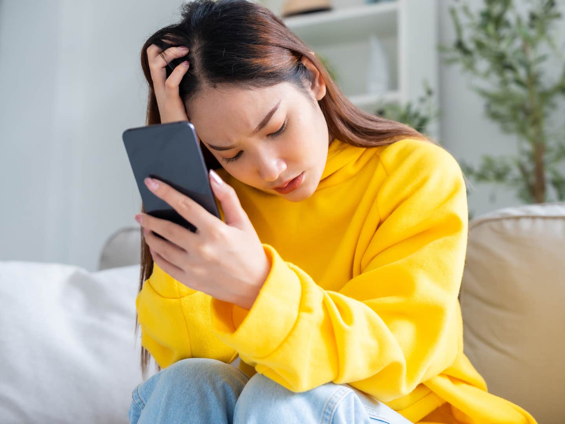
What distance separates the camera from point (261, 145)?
827 millimetres

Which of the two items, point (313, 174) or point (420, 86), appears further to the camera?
point (420, 86)

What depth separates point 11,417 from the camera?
3.97ft

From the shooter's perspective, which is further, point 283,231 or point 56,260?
point 56,260

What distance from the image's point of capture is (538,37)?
1.94 meters

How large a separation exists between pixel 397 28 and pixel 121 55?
4.55 ft

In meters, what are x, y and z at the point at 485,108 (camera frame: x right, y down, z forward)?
(0.74, -0.38, 2.25)

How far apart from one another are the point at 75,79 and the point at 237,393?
8.08ft

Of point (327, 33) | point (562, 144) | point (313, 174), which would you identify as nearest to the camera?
point (313, 174)

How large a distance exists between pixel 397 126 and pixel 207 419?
0.56m

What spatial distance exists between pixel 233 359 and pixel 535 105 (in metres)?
1.49

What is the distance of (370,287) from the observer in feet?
2.59

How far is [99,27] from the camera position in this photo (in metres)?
3.03

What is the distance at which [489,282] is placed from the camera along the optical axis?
1.27 m

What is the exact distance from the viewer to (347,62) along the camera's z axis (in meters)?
2.55

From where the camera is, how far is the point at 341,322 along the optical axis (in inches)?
26.3

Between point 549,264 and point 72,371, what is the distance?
3.17 feet

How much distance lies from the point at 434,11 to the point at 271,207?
1.58 m

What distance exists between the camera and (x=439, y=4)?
2.36 metres

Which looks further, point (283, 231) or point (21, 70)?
point (21, 70)

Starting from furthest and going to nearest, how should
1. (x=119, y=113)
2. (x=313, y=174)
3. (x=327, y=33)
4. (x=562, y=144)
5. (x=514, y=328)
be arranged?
1. (x=119, y=113)
2. (x=327, y=33)
3. (x=562, y=144)
4. (x=514, y=328)
5. (x=313, y=174)

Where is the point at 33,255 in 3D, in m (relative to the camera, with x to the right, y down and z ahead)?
(-1.10, 0.19, 2.75)

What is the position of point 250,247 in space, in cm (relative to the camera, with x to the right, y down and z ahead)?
(-3, 4, 64)
